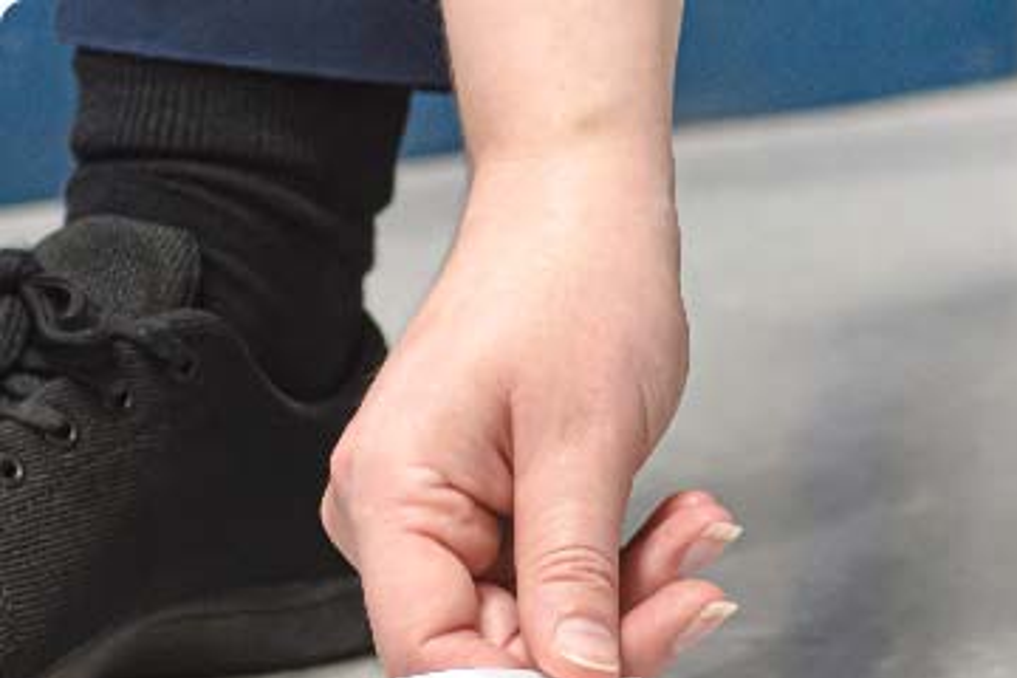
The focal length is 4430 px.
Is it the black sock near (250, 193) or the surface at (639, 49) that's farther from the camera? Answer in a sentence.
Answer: Between the black sock near (250, 193) and the surface at (639, 49), the greater distance from the camera belongs to the black sock near (250, 193).
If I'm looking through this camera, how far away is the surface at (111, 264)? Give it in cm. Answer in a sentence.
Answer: From the lens, the surface at (111, 264) is about 114.3 cm away.
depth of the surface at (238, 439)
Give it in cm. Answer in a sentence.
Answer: The surface at (238, 439) is at a depth of 114.6 cm.
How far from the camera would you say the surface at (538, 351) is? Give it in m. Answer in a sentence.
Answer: The distance from the camera to the surface at (538, 351) is 0.948 m.
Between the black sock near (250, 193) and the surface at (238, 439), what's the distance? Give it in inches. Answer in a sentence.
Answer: distance from the black sock near (250, 193) to the surface at (238, 439) is roughly 3.2 in
